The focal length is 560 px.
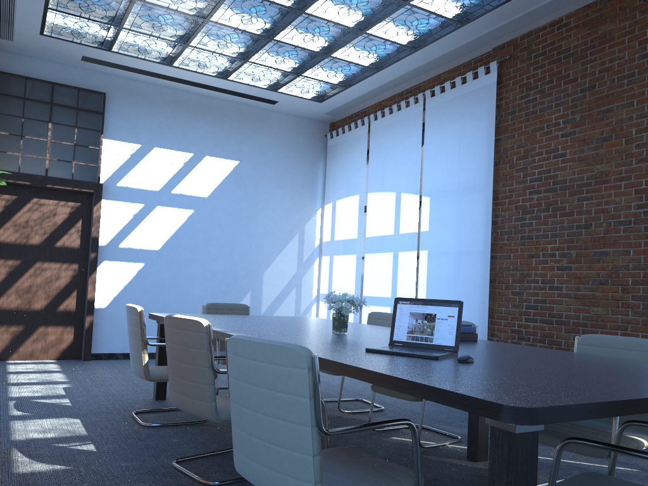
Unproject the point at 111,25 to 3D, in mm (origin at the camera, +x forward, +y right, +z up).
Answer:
(6399, -2430, 2736)

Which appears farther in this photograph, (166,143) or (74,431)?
(166,143)

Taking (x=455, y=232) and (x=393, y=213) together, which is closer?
(x=455, y=232)

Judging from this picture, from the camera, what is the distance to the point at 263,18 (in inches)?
238

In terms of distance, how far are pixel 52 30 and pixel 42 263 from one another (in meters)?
2.94

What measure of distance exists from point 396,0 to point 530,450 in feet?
16.5

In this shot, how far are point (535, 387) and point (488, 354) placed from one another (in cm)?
112

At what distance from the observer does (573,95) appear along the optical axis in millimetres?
5490

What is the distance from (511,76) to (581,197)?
171 centimetres

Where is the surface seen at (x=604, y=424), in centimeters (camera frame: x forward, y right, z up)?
(331, 165, -94)

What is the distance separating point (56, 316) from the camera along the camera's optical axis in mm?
7555

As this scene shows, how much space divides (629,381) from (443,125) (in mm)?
5273

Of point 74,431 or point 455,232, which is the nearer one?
point 74,431

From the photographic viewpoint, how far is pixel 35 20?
6351mm

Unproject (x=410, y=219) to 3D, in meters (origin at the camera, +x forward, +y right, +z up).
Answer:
(7.45, 1.15, 0.61)

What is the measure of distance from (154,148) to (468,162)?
4494mm

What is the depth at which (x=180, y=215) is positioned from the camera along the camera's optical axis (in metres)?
8.35

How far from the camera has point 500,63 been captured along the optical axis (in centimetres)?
635

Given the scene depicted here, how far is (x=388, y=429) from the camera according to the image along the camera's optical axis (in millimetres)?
4550

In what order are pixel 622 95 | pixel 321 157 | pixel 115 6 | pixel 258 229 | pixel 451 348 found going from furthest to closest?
pixel 321 157 > pixel 258 229 > pixel 115 6 > pixel 622 95 > pixel 451 348

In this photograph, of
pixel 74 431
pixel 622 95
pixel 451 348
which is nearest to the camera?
pixel 451 348

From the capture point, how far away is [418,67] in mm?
7101

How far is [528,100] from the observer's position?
19.6 ft
